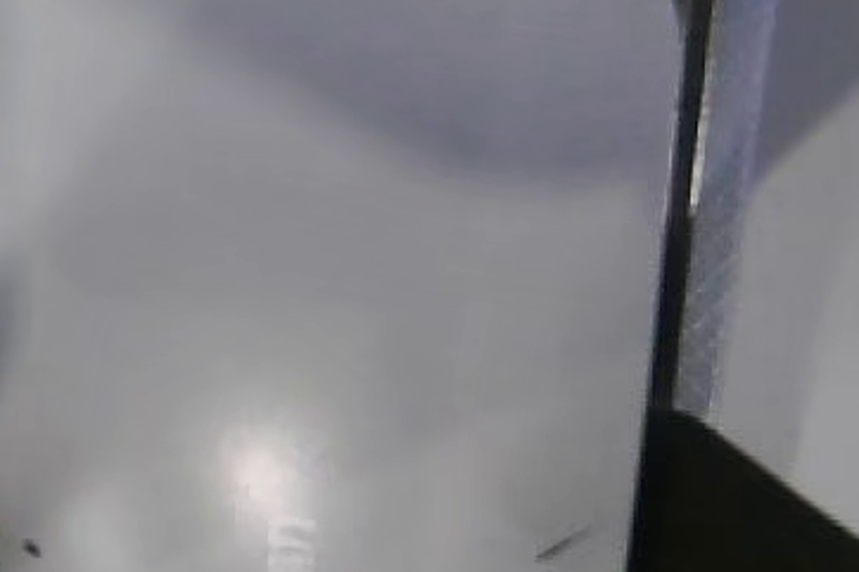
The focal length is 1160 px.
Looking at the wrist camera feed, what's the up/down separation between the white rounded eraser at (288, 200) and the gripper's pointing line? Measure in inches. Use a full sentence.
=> The gripper's vertical error to the white rounded eraser, expressed in its own frame, is 1.4 inches up.
